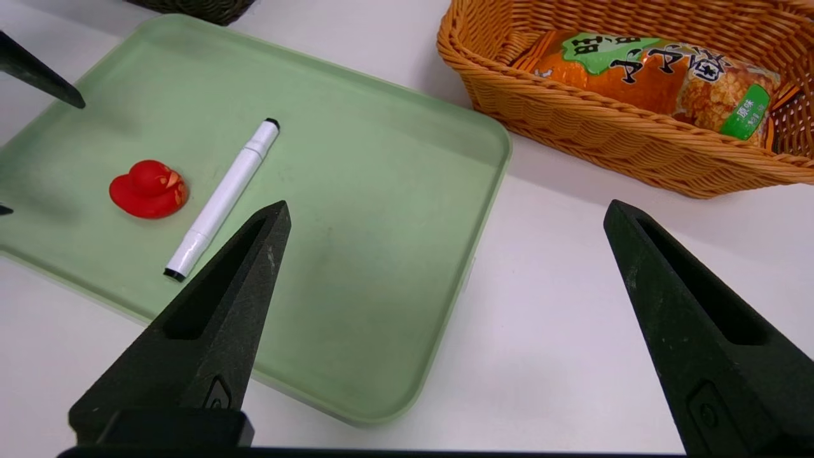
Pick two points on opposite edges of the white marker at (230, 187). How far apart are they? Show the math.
Real span ≈ 14.9 cm
Edge pixels: (172, 277), (275, 120)
Span in pixels = √((275 - 172)² + (277 - 120)²) = 188 px
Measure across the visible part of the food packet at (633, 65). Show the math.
Real span ≈ 20.1 cm
Edge pixels: (540, 36), (769, 109)
Span in pixels = √((769 - 540)² + (109 - 36)²) = 240 px
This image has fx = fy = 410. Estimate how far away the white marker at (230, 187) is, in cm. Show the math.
Depth = focal length · real span / span in pixels = 410 · 14.9 / 188 = 32.5 cm
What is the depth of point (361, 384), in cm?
27.1
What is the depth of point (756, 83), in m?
0.292
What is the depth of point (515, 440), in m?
0.259
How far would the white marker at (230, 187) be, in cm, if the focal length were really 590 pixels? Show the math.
Depth = focal length · real span / span in pixels = 590 · 14.9 / 188 = 46.8 cm
